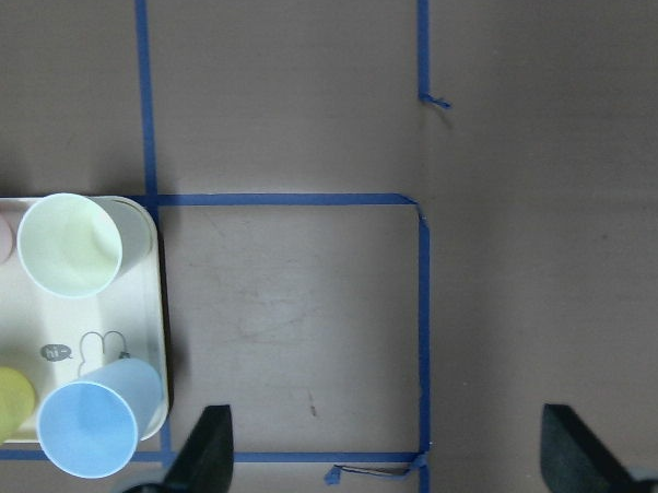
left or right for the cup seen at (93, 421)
left
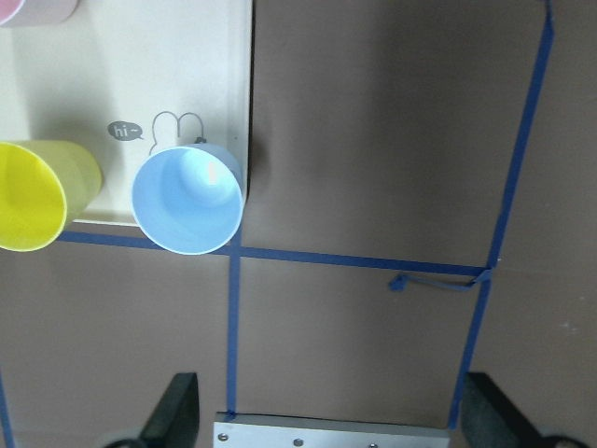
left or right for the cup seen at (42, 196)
left
